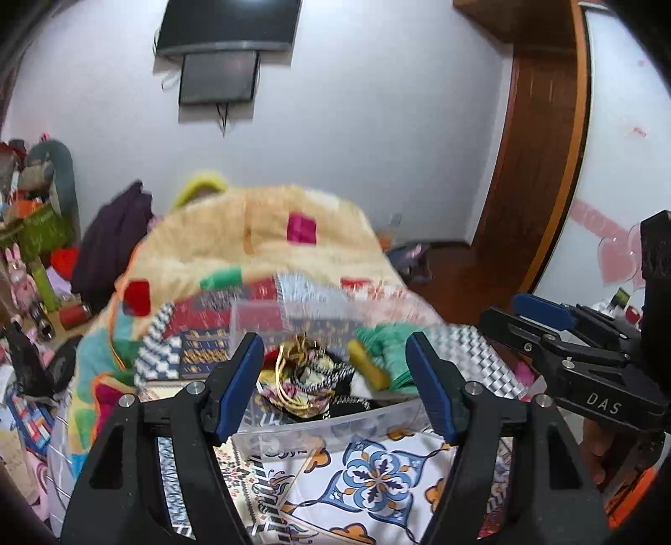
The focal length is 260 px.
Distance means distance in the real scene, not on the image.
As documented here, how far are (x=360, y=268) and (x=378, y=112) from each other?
1182 millimetres

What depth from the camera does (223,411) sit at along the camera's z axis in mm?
69

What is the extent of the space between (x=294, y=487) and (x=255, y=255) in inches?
20.37

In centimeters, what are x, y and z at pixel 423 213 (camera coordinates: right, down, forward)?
(67.7, -44.7, 188.6)

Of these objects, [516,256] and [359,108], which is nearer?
[359,108]

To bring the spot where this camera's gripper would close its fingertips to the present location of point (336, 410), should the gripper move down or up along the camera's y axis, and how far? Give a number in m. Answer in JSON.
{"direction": "down", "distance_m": 0.103}

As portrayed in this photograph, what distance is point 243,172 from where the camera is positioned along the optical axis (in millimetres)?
1300

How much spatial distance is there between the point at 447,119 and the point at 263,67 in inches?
50.17

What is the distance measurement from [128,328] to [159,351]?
24.6 cm

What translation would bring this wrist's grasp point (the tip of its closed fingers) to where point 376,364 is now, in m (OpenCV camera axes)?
(0.039, 0.055, 0.104)

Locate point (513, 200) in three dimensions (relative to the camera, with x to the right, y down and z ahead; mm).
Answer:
(1404, -557, 1639)

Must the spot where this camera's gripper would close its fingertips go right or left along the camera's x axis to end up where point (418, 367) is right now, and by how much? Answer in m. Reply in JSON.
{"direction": "right", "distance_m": 0.036}

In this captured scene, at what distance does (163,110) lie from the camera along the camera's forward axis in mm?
928

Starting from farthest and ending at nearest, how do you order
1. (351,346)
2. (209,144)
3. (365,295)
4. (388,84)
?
(388,84), (209,144), (365,295), (351,346)

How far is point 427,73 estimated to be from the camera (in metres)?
1.255

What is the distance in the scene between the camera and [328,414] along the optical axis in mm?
222

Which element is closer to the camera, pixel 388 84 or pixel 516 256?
pixel 388 84

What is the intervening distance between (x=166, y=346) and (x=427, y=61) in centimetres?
192.9

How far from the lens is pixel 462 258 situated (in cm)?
208.2

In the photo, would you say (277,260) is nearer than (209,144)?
Yes

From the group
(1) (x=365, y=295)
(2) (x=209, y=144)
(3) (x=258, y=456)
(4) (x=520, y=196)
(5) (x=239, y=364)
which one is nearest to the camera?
(5) (x=239, y=364)

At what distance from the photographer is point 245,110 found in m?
1.112

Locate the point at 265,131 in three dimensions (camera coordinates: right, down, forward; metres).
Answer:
(-0.383, -0.755, 1.213)

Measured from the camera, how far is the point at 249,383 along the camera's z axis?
94 millimetres

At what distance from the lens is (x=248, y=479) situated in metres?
0.169

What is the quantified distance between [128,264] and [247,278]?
379mm

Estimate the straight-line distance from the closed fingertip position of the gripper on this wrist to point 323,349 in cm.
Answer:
16.9
